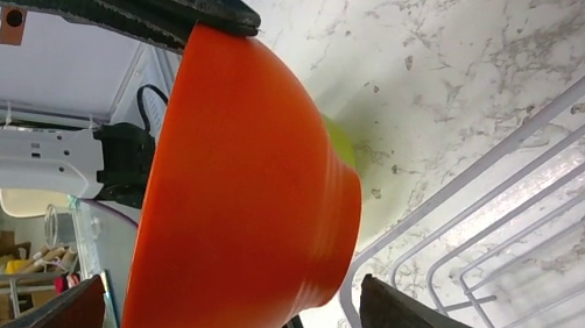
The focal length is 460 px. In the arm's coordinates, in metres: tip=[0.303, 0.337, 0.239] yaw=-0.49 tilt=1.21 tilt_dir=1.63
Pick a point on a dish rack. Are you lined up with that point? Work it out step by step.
Dish rack: at (512, 257)
Where the gripper would land if lowered vertically: (523, 271)
Offset right in the image ≈ -0.006 m
Offset up in the image ≈ 0.008 m
Image right, in the arm's axes = (cos(yaw), sin(yaw)) = (cos(-0.49), sin(-0.49)) = (0.882, -0.471)
Image up, in the arm's axes = (-sin(yaw), cos(yaw)) = (0.471, 0.882)
Move = offset right × image right + offset up × image up = -0.006 × (0.882, -0.471) + 0.008 × (0.471, 0.882) = (-0.002, 0.010) m
Target = tip + move = (0.303, 0.337) + (-0.002, 0.010) = (0.301, 0.347) m
Distance to move = √((-0.002)² + 0.010²) = 0.010 m
Lined up (within 0.02 m)? 0.010 < 0.02, so yes
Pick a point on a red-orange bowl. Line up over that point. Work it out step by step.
Red-orange bowl: at (247, 230)
Where the gripper would land if lowered vertically: (523, 271)
Offset right in the image ≈ 0.042 m (measured parallel to the ground, though from here the point appears left of the landing spot)
Offset up in the image ≈ 0.017 m
Image right, in the arm's axes = (cos(yaw), sin(yaw)) = (cos(-0.49), sin(-0.49)) = (0.882, -0.471)
Image up, in the arm's axes = (-sin(yaw), cos(yaw)) = (0.471, 0.882)
Move = offset right × image right + offset up × image up = 0.042 × (0.882, -0.471) + 0.017 × (0.471, 0.882) = (0.045, -0.005) m
Target = tip + move = (0.303, 0.337) + (0.045, -0.005) = (0.348, 0.332) m
Distance to move = √(0.045² + (-0.005)²) = 0.045 m
Lined up already (within 0.02 m)? 0.045 ≥ 0.02, so no
